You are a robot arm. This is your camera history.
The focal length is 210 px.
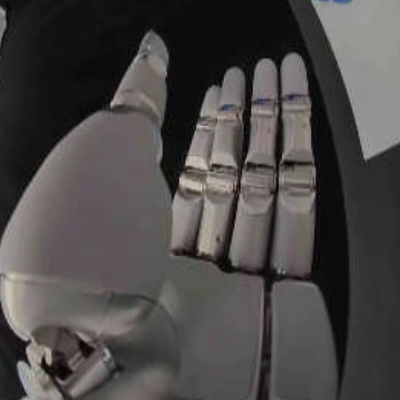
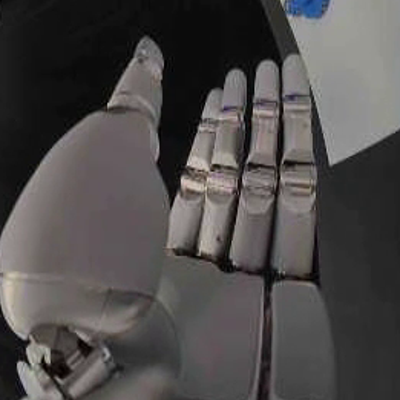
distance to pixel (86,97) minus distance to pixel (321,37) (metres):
0.504
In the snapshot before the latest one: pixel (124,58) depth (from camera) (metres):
0.689
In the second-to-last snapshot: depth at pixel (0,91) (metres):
0.873
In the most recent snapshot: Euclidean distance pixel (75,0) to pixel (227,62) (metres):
0.856
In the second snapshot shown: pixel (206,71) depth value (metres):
0.641
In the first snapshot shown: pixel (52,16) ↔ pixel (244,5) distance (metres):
1.092
